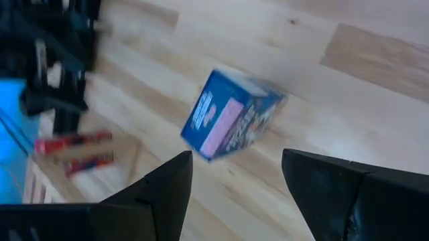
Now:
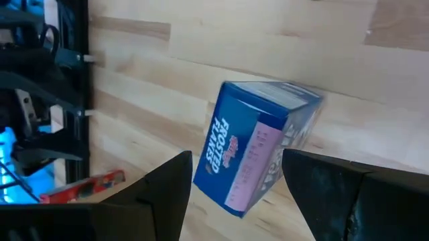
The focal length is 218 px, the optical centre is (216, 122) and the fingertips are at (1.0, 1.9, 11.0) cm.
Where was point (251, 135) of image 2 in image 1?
[227, 107]
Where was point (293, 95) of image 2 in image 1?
[261, 88]
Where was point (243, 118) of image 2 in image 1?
[223, 93]
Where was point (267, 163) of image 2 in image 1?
[232, 127]
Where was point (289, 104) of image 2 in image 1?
[254, 92]
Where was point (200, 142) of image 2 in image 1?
[187, 113]
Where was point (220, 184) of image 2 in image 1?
[199, 137]
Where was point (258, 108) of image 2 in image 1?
[235, 90]
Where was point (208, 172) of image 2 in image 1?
[192, 128]
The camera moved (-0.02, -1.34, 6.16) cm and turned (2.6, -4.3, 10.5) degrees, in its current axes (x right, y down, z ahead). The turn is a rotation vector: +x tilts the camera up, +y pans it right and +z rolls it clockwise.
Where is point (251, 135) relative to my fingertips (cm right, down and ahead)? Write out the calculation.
In image 1: (227, 107)
Lens distortion: small
With the camera's turn undone = (227, 107) rotated by (-2.6, 4.3, -10.5) degrees = (241, 114)
Shift in y = 114 - 135 = -21 px
Pixels from centre = 114 - 122 = -8 px
Depth = (focal length * move down - pixels from centre * move ahead) / shift = (218 * (-1.34) - (-8) * 6.16) / (-21) = (-292.12 - (-49.28)) / (-21) = -242.84 / (-21) = 11.6 cm
Right of the camera = (x - centre x) * depth / focal length = (251 - 216) * 11.6 / 218 = 1.9 cm
Down from the camera = (y - centre y) * depth / focal length = (135 - 122) * 11.6 / 218 = 0.7 cm
Offset = (right, down, depth) - fingertips = (1.9, 0.7, 11.6) - (1.0, 1.9, 11.0) = (0.9, -1.2, 0.6) cm
Would closing now pinch that exact spot? maybe
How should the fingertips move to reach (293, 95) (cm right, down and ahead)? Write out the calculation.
In image 1: (261, 88)
Lens distortion: small
With the camera's turn undone = (261, 88) rotated by (-2.6, 4.3, -10.5) degrees = (272, 88)
Shift in x = 272 - 293 = -21 px
Pixels from centre = 272 - 216 = 56 px
Depth = (focal length * move right - pixels from centre * move ahead) / shift = (218 * (-0.02) - 56 * 6.16) / (-21) = (-4.36 - 344.96) / (-21) = -349.32 / (-21) = 16.6 cm
Right of the camera = (x - centre x) * depth / focal length = (293 - 216) * 16.6 / 218 = 5.9 cm
Down from the camera = (y - centre y) * depth / focal length = (95 - 122) * 16.6 / 218 = -2.1 cm
Offset = (right, down, depth) - fingertips = (5.9, -2.1, 16.6) - (1.0, 1.9, 11.0) = (4.9, -4.0, 5.6) cm
Would closing now pinch that exact spot? no
